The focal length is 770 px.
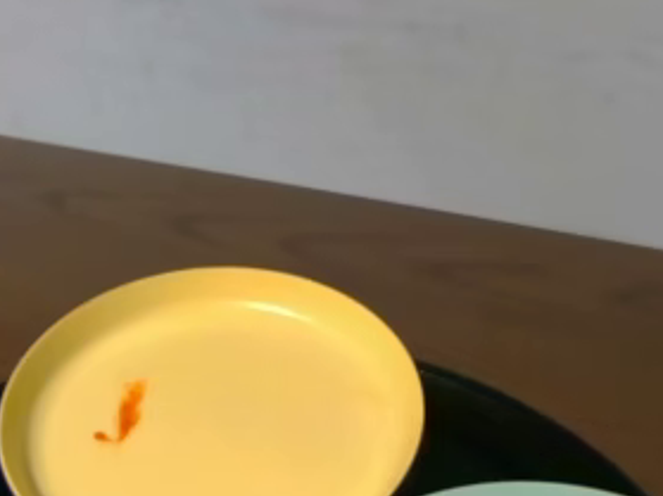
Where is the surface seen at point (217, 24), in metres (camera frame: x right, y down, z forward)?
(-0.089, -0.176, 0.634)

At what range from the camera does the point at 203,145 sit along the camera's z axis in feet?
2.236

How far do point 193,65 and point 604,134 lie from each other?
332mm

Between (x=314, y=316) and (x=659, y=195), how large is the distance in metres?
0.308

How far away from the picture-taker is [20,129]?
74.1 centimetres

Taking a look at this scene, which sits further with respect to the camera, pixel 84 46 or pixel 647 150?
pixel 84 46

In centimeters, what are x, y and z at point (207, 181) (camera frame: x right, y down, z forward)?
(-10.3, -5.5, 66.4)

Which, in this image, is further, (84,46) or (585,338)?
(84,46)

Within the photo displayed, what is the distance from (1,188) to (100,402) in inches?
13.53

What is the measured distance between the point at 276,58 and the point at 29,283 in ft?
0.855

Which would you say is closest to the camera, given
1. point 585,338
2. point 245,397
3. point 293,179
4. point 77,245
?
point 245,397

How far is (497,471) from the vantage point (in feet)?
1.126

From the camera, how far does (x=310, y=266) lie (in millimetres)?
533

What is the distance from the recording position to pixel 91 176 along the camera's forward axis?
665 millimetres

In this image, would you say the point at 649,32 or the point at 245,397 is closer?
the point at 245,397

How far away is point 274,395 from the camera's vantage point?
0.367 m

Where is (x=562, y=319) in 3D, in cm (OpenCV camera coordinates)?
(14.7, 4.5, 48.0)

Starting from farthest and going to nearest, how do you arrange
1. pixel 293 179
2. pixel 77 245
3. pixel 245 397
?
pixel 293 179, pixel 77 245, pixel 245 397

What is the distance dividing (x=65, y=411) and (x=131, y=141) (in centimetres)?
39.8

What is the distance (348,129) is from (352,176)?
39mm

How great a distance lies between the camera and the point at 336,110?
626mm

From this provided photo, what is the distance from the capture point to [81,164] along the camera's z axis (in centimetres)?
68.7

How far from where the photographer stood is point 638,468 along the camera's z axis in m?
0.356
